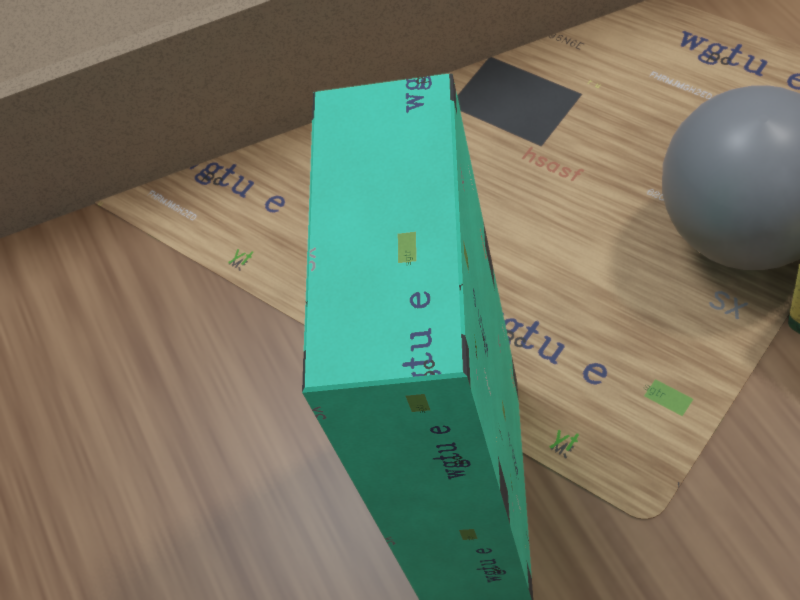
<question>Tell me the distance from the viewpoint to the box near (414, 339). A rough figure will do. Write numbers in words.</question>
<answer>two hundred forty-eight millimetres</answer>
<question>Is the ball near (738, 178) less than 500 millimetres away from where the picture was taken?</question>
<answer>yes</answer>
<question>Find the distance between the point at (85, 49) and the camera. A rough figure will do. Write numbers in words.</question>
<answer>five hundred sixty-four millimetres</answer>
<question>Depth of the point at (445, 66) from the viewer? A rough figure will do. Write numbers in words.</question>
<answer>five hundred eleven millimetres</answer>
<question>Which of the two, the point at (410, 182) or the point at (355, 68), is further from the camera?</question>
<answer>the point at (355, 68)</answer>
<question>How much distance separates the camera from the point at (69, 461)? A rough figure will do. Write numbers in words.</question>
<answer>four hundred forty-seven millimetres</answer>
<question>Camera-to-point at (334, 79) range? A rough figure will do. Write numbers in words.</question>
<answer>four hundred ninety-seven millimetres</answer>
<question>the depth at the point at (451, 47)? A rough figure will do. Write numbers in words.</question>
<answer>five hundred three millimetres</answer>
